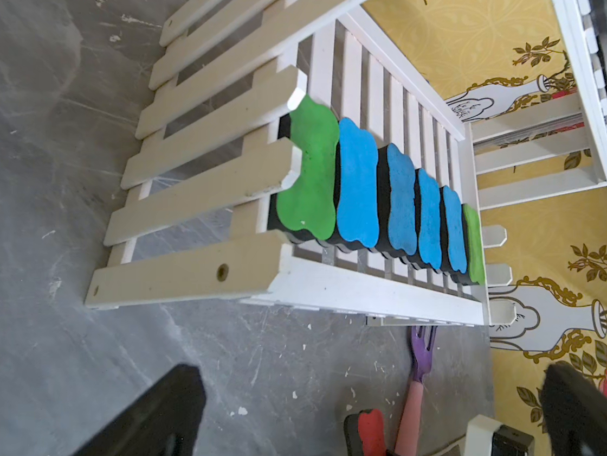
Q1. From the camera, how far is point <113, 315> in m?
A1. roughly 0.262 m

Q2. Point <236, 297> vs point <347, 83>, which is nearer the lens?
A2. point <236, 297>

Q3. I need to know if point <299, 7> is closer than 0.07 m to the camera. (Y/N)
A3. N

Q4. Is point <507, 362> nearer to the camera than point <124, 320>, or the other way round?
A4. point <124, 320>

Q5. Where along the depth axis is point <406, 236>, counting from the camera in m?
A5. roughly 0.239 m

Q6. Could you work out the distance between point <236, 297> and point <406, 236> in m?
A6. roughly 0.129 m

